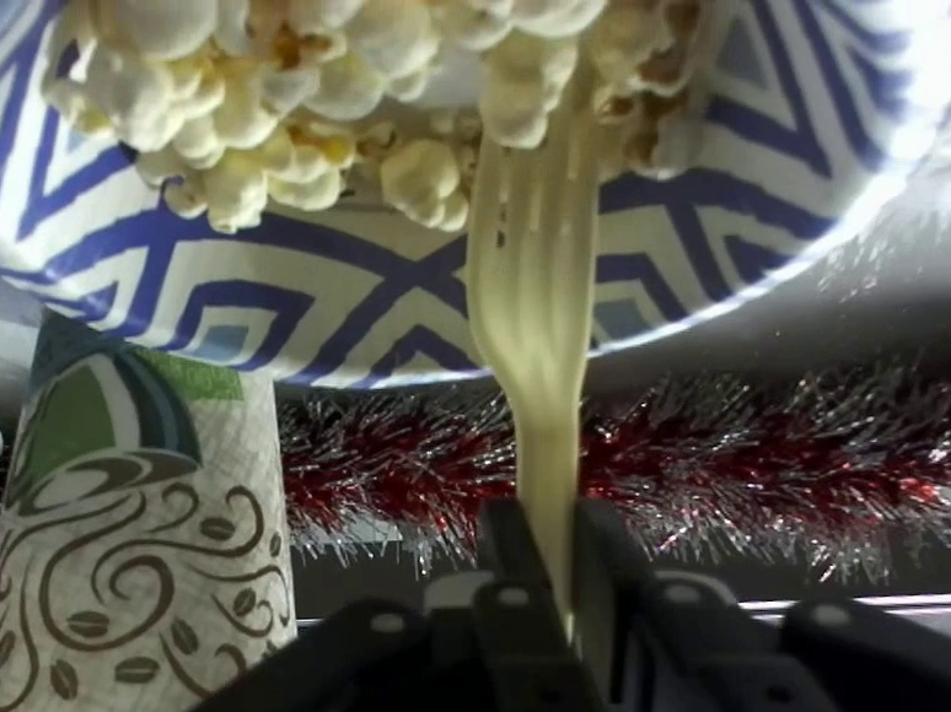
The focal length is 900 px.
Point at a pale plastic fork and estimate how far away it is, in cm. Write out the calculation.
Location: (537, 185)
Opposite edges: (475, 346), (587, 350)
Apparent span = sqrt((587 - 475)^2 + (350 - 346)^2) = 112 px
Actual span: about 2.0 cm
Depth = focal length * actual span / apparent span = 900 * 2.0 / 112 = 16.1 cm
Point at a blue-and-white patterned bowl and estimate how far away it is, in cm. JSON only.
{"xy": [313, 298], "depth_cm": 19.9}
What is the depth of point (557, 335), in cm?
16.3
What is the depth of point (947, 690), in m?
0.105
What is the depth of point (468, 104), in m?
0.166
